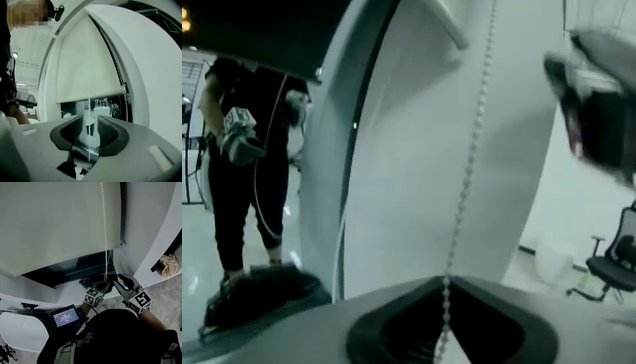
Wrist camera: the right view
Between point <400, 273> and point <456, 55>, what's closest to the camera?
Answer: point <456, 55>
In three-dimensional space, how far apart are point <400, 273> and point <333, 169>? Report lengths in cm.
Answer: 29.9
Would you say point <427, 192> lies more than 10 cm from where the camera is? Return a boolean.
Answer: true
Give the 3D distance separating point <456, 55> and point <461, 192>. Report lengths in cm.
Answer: 20.4
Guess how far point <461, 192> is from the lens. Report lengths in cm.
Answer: 20.8
